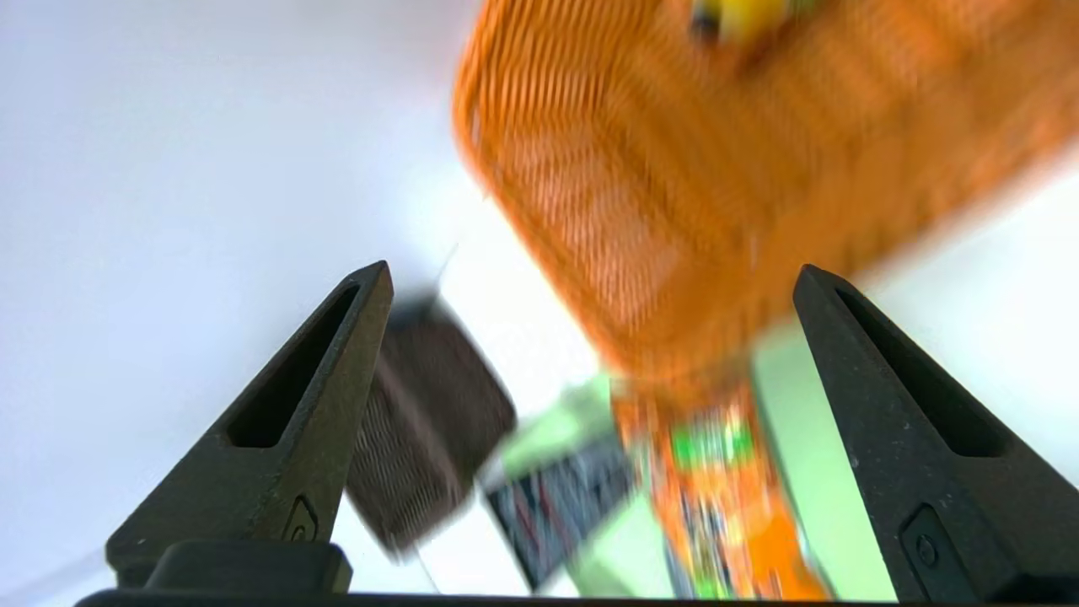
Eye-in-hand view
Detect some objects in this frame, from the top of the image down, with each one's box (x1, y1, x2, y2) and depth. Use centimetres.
orange plastic basket: [454, 0, 1079, 380]; 30.8 cm
dark brown mesh box: [346, 320, 516, 553]; 45.0 cm
light green tray: [502, 320, 895, 601]; 46.5 cm

